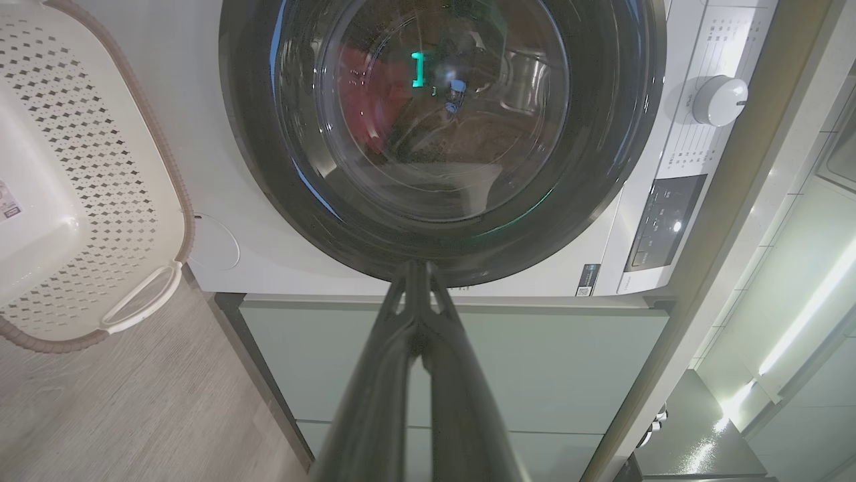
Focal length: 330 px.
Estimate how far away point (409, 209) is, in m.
0.48
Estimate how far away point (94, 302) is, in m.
0.34
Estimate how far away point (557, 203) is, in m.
0.43
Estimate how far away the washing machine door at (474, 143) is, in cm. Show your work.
True size ≈ 48.2 cm
Endpoints: (238, 143), (645, 143)
Apparent size = 645 - 238 = 407 px
Distance from the camera = focal length · true size / apparent size = 330 · 48.2 / 407 = 39.1 cm
